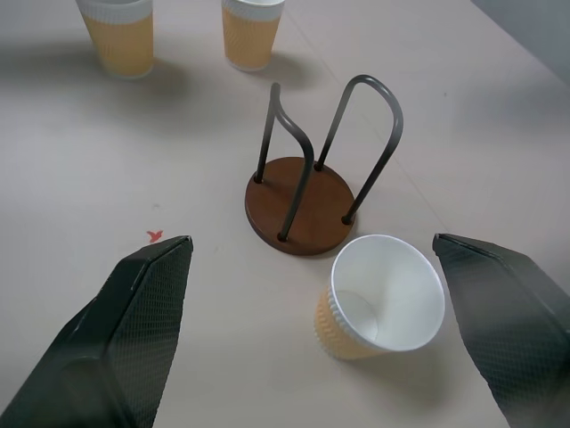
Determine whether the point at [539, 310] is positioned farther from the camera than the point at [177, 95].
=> No.
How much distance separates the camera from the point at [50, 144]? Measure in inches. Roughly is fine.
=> That's 12 inches.
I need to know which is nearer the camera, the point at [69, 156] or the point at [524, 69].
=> Looks like the point at [69, 156].
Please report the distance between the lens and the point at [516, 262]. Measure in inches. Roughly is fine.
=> The depth is 3 inches.
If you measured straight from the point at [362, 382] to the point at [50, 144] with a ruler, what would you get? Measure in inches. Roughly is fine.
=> I'd say 13 inches.
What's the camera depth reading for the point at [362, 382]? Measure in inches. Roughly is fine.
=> Around 10 inches.
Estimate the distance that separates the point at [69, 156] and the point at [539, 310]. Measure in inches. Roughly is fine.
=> It comes to 14 inches.
